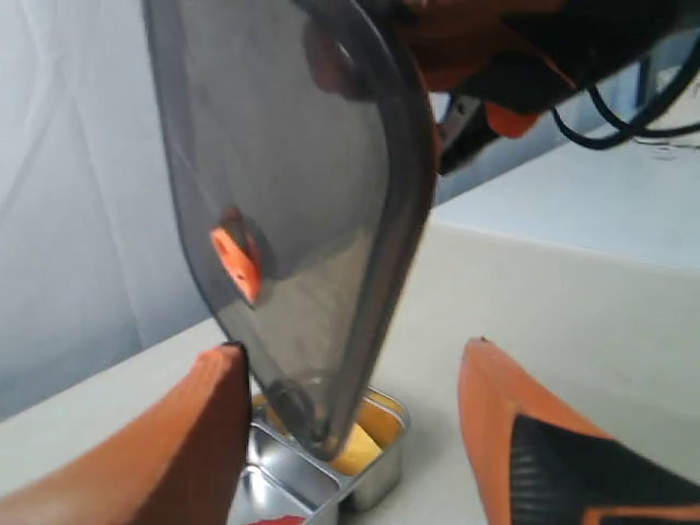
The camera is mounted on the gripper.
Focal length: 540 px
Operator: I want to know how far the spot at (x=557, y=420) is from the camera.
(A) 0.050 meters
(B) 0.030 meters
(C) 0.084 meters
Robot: (C) 0.084 meters
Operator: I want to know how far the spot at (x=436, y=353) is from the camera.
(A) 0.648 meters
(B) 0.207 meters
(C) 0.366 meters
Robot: (A) 0.648 meters
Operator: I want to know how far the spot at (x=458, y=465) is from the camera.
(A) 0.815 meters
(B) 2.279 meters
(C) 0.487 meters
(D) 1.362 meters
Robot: (C) 0.487 meters
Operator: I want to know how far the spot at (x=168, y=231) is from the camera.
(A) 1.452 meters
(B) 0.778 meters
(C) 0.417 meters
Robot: (B) 0.778 meters
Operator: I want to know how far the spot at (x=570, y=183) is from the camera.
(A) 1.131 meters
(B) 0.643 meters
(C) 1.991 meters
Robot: (A) 1.131 meters
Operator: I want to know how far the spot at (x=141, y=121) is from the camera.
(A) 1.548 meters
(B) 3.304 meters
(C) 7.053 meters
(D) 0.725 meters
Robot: (D) 0.725 meters
